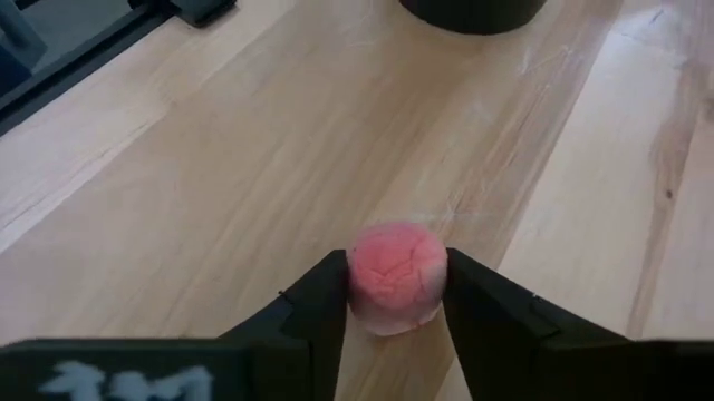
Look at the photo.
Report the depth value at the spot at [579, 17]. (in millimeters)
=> Somewhere near 183 mm.
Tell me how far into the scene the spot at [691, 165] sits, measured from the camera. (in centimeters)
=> Around 14.2 cm.
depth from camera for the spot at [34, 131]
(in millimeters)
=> The spot at [34, 131] sits about 139 mm away.
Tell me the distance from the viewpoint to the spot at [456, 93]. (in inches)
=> Estimated at 6.1 in.
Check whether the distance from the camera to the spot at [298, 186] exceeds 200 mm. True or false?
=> False.
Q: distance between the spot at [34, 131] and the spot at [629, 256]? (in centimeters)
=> approx 22.5 cm
